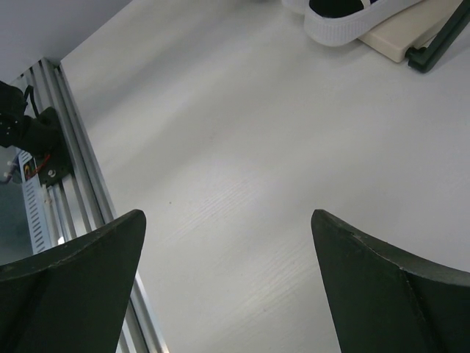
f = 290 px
tool tip to the sneaker at column 335, row 22 along axis (cm): 29.4
L/R of the sneaker at column 335, row 22 w.r.t. gripper: right
